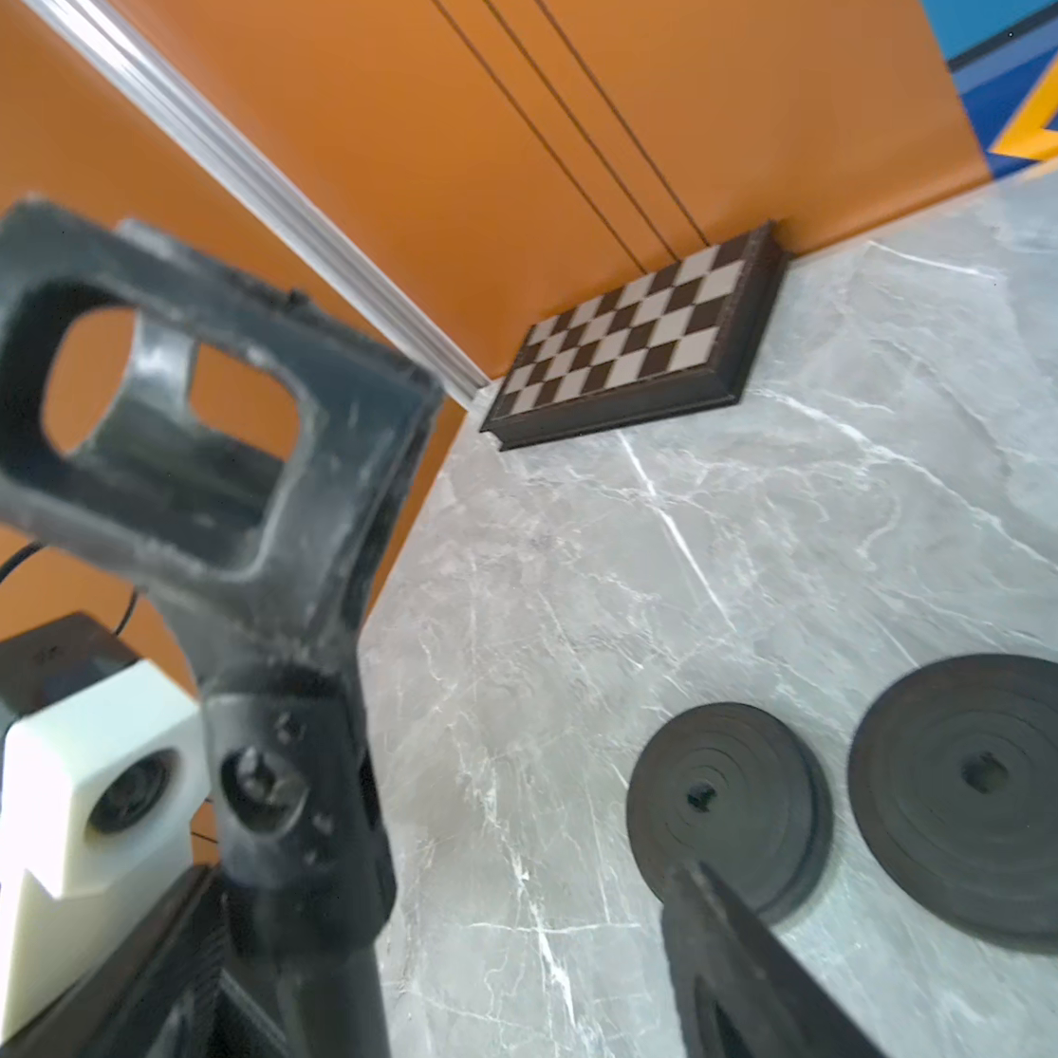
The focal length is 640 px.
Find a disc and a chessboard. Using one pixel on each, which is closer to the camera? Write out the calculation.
Disc: pixel (1020, 793), depth ≈ 25.0 cm
Chessboard: pixel (647, 354), depth ≈ 57.5 cm
Compare the depths: 25.0 < 57.5
Answer: disc
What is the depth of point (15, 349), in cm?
6.6
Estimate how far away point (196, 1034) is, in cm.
8.5
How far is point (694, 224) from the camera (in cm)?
59.6
